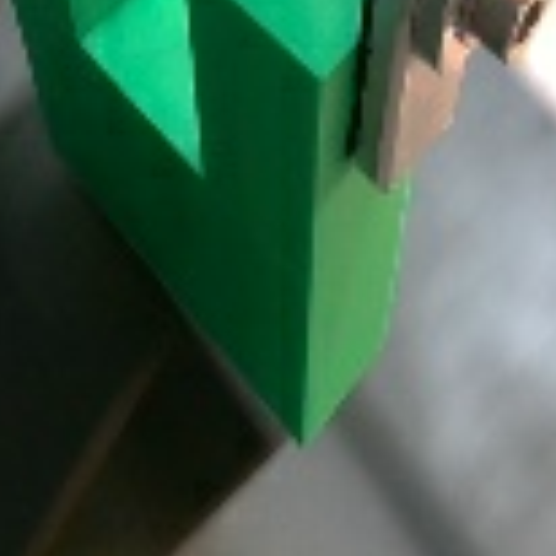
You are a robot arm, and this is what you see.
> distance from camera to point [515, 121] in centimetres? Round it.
46 centimeters
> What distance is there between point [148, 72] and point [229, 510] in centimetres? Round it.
11 centimeters
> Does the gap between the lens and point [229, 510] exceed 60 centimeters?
no
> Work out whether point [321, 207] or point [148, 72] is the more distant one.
point [148, 72]
